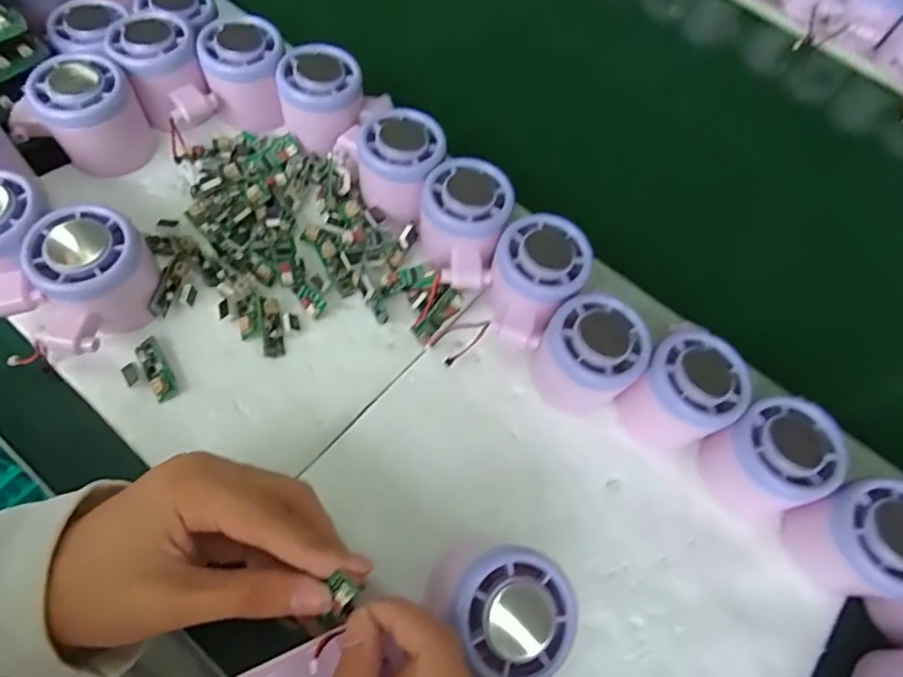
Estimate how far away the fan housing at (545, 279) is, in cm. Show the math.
Edges: (576, 226), (495, 327)
True size ≈ 7.9 cm
Apparent size = √((576 - 495)² + (327 - 226)²) = 129 px
Focal length ≈ 560 px
Depth = focal length · true size / apparent size = 560 · 7.9 / 129 = 34.3 cm
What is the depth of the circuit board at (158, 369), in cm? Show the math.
Edges: (142, 342), (170, 398)
True size ≈ 3.6 cm
Apparent size = √((170 - 142)² + (398 - 342)²) = 63 px
Depth = focal length · true size / apparent size = 560 · 3.6 / 63 = 32.0 cm
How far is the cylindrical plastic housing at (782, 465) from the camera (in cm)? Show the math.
Edges: (703, 478), (841, 432)
True size ≈ 8.1 cm
Apparent size = √((841 - 703)² + (478 - 432)²) = 145 px
Depth = focal length · true size / apparent size = 560 · 8.1 / 145 = 31.3 cm
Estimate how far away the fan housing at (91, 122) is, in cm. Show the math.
Edges: (24, 84), (157, 147)
True size ≈ 9.5 cm
Apparent size = √((157 - 24)² + (147 - 84)²) = 147 px
Depth = focal length · true size / apparent size = 560 · 9.5 / 147 = 36.2 cm
